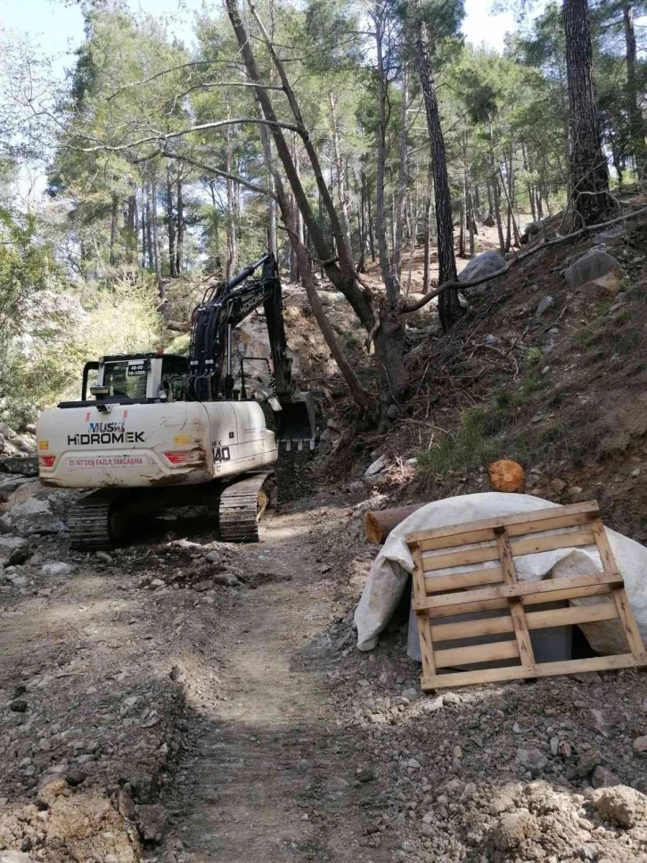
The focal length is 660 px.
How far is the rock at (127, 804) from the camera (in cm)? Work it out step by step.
Opposite edges: (118, 791), (131, 817)
True span ~ 12.5 cm
Apparent span = sqrt((131 - 118)**2 + (817 - 791)**2) = 29 px
Depth = focal length * true span / apparent span = 660 * 12.5 / 29 = 284.5 cm
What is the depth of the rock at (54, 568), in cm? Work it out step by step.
Opposite edges: (40, 568), (73, 568)
True span ~ 34.4 cm
Apparent span = 73 - 40 = 33 px
Depth = focal length * true span / apparent span = 660 * 34.4 / 33 = 688.0 cm
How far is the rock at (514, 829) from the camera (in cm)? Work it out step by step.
Opposite edges: (493, 844), (534, 816)
True span ~ 18.8 cm
Apparent span = sqrt((534 - 493)**2 + (844 - 816)**2) = 50 px
Depth = focal length * true span / apparent span = 660 * 18.8 / 50 = 248.2 cm
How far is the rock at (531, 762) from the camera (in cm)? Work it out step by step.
Opposite edges: (515, 760), (548, 760)
True span ~ 14.9 cm
Apparent span = 548 - 515 = 33 px
Depth = focal length * true span / apparent span = 660 * 14.9 / 33 = 298.0 cm
